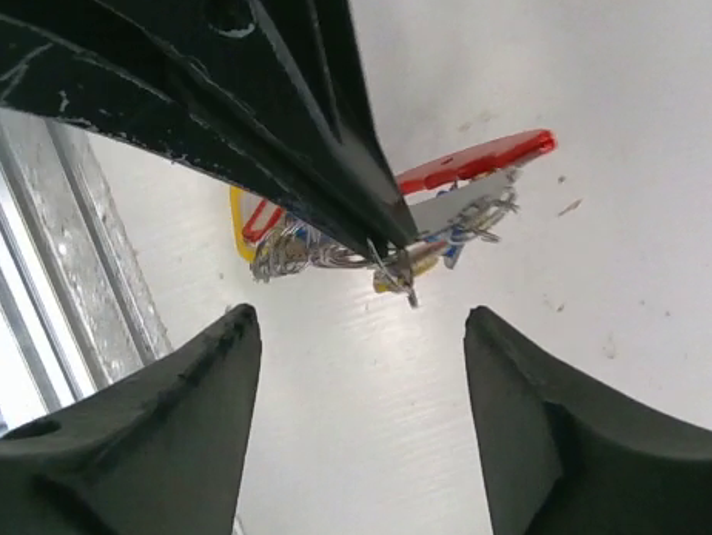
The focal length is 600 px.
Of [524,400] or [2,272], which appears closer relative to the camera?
[524,400]

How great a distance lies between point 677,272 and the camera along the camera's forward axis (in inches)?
13.13

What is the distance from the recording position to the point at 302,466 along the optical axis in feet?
1.15

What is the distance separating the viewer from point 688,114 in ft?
1.04

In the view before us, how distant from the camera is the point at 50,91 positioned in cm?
10.2

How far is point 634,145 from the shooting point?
31.9cm

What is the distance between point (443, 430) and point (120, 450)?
302mm

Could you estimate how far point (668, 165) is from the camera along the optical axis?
1.054ft

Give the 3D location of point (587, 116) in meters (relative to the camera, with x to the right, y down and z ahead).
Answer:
(0.124, -0.081, 0.315)

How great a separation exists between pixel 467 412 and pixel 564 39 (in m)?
0.21

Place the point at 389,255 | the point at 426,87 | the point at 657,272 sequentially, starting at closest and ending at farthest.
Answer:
the point at 389,255, the point at 426,87, the point at 657,272

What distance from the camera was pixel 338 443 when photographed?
0.35 meters

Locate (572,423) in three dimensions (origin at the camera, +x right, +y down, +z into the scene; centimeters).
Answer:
(2.8, 2.0, 7.8)

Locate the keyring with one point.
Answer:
[483, 159]

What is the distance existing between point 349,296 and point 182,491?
0.805 feet

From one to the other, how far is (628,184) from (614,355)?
9.8 centimetres

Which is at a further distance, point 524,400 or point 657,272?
point 657,272

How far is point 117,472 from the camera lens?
0.07m
